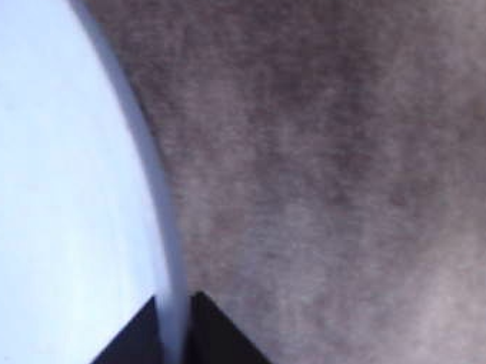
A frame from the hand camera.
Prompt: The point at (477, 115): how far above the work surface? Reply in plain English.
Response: Its height is 0 mm.

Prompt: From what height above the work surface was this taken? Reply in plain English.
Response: It's 152 mm up.

